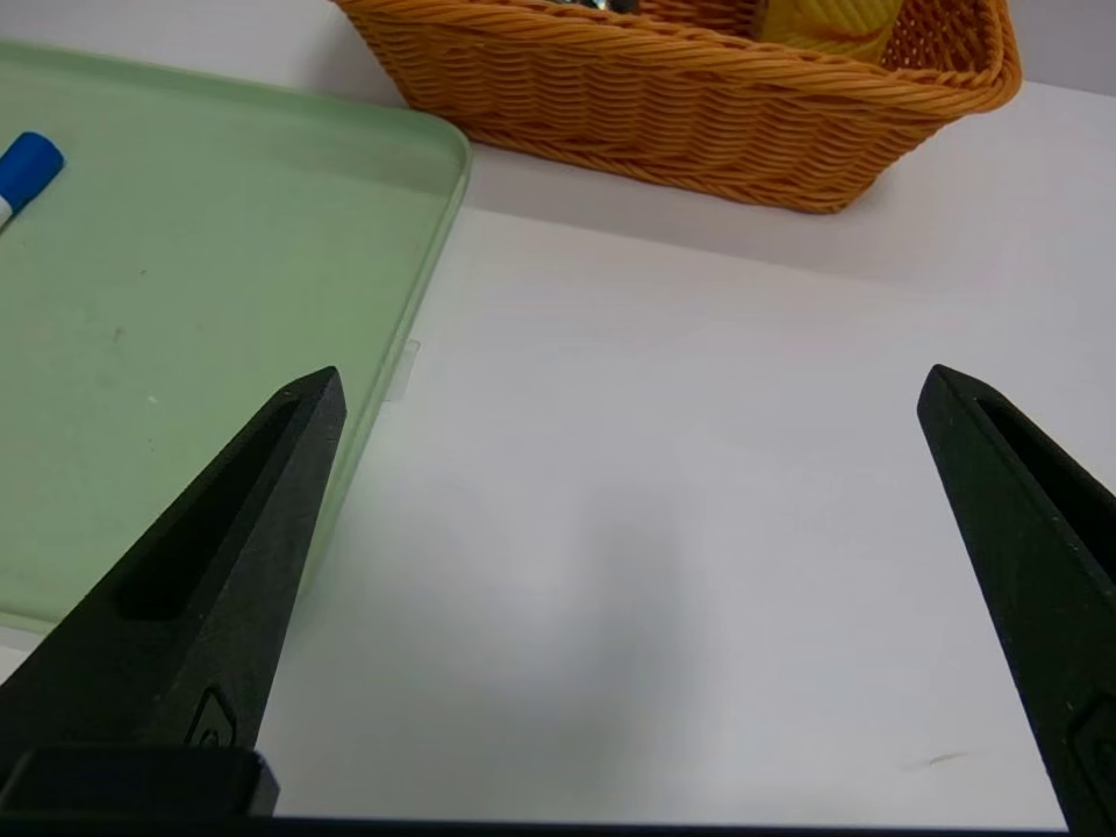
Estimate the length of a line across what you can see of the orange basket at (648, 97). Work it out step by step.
Actual size ≈ 25.2 cm
Opposite edges: (410, 105), (1000, 105)
Apparent size = 1000 - 410 = 590 px
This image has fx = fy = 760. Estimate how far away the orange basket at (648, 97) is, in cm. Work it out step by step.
Distance = focal length × actual size / apparent size = 760 × 25.2 / 590 = 32.5 cm
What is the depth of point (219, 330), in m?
0.29
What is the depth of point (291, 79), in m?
0.39
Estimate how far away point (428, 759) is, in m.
0.21
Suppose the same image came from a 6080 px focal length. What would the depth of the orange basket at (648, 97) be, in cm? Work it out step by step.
Distance = focal length × actual size / apparent size = 6080 × 25.2 / 590 = 259.7 cm
